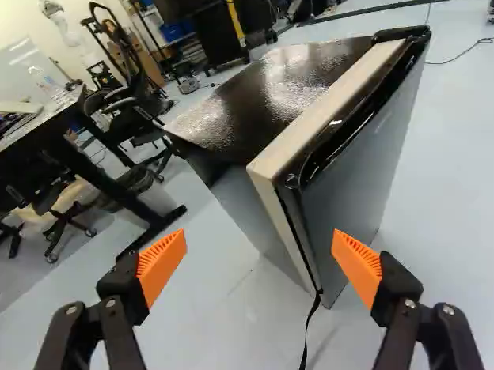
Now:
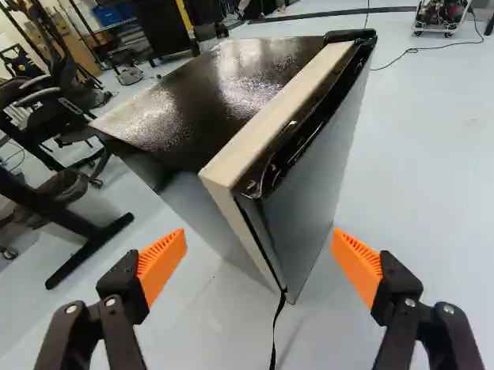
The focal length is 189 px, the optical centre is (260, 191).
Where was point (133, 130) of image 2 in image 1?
[194, 131]
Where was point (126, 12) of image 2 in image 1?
[187, 28]
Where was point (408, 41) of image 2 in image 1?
[480, 30]
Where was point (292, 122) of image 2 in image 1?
[333, 121]
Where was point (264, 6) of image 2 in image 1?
[314, 7]
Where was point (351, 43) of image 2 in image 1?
[402, 41]
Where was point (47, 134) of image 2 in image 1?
[124, 136]
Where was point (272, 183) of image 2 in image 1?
[310, 177]
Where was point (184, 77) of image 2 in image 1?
[237, 85]
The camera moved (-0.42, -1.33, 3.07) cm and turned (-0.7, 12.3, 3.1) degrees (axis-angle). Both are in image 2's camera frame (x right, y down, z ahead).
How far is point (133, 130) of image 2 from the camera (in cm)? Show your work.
Match in image 1: (194, 131)
Lens distortion: small
With the camera's turn undone = (194, 131) rotated by (0.7, -12.3, -3.1) degrees = (140, 127)
Parallax in x = 140 - 133 = 7 px, too small to triangulate
Depth ~ 32.7 cm
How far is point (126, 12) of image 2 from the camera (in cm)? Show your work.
Match in image 1: (187, 28)
Lens distortion: too large to triangulate
Depth ~ 305.6 cm
